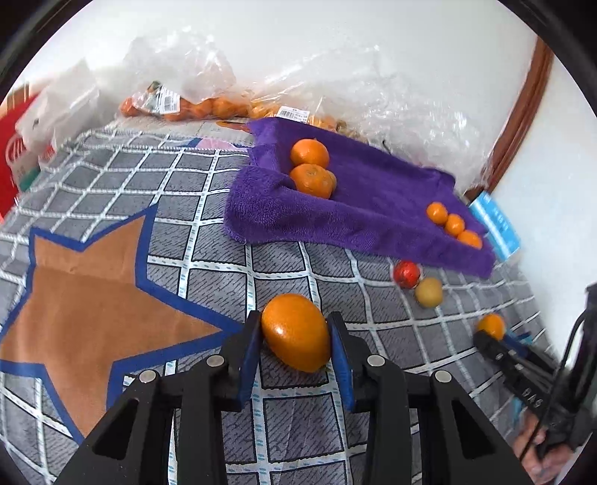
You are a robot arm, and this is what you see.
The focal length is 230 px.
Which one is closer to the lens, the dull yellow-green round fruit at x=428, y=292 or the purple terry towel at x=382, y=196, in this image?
the dull yellow-green round fruit
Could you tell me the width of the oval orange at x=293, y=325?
roughly 3.0 centimeters
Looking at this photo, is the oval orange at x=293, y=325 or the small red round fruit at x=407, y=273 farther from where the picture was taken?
the small red round fruit
